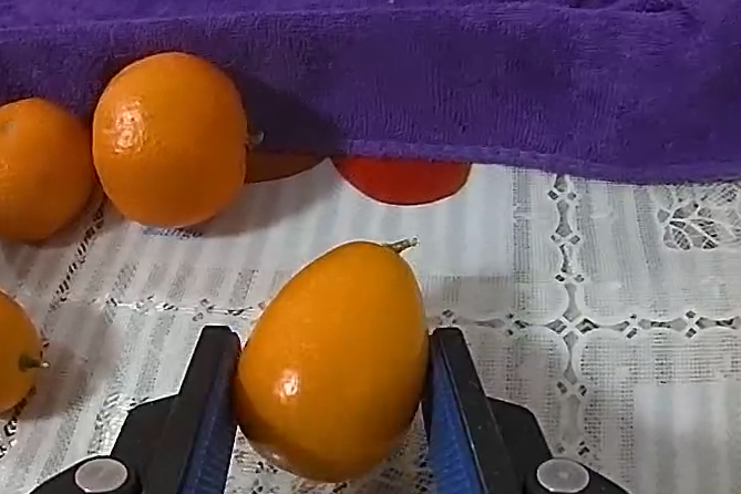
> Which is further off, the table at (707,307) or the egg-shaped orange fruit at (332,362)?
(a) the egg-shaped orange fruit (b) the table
(b)
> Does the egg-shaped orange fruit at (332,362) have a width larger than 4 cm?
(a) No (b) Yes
(a)
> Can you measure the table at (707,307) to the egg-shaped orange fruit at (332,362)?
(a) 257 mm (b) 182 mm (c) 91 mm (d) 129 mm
(c)
